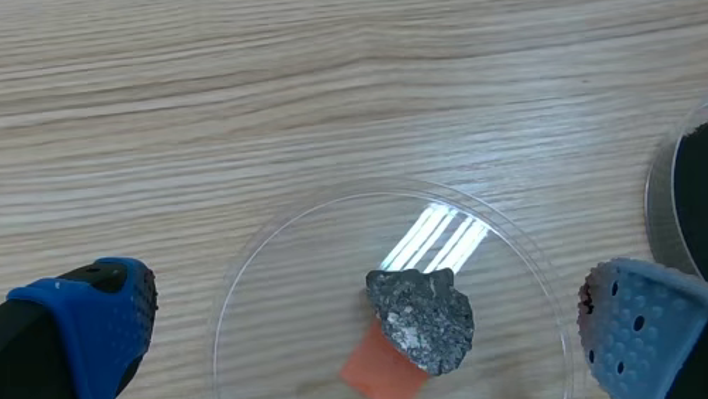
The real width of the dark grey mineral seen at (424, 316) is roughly two centimetres.
